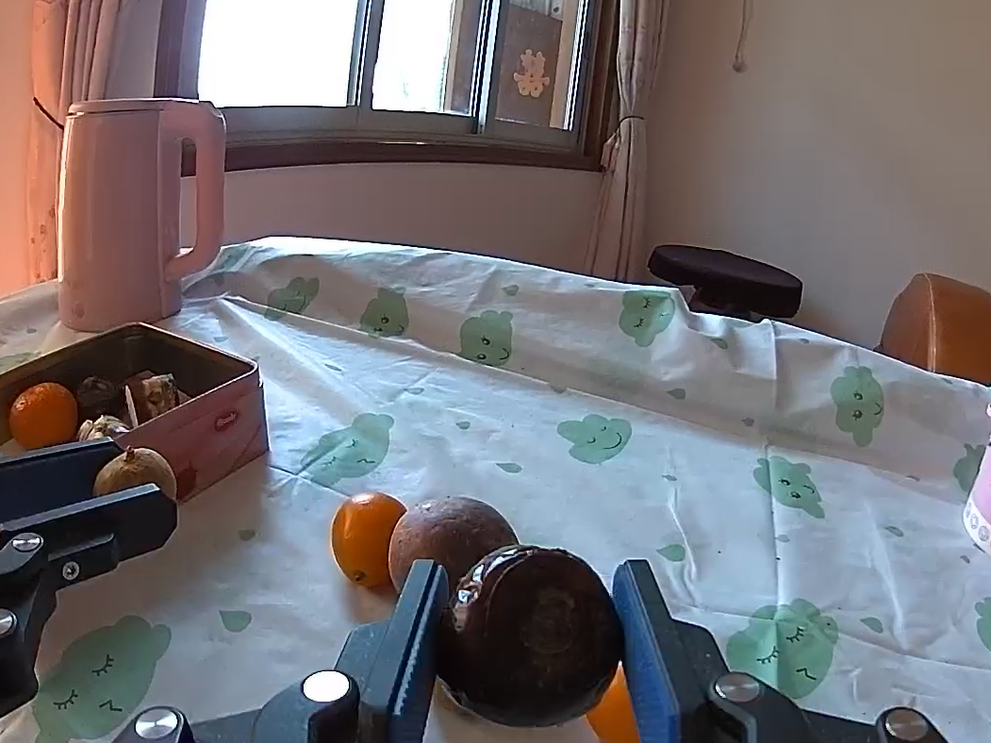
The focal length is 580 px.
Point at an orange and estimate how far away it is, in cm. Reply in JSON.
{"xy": [364, 523], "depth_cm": 21.7}
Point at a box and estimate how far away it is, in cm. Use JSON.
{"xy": [217, 429], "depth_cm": 26.0}
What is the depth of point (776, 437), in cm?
37.9
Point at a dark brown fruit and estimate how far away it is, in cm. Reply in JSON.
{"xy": [453, 532], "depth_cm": 19.5}
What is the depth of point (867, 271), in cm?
202.3
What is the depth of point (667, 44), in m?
2.153
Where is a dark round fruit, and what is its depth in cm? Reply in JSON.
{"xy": [531, 634], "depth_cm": 10.2}
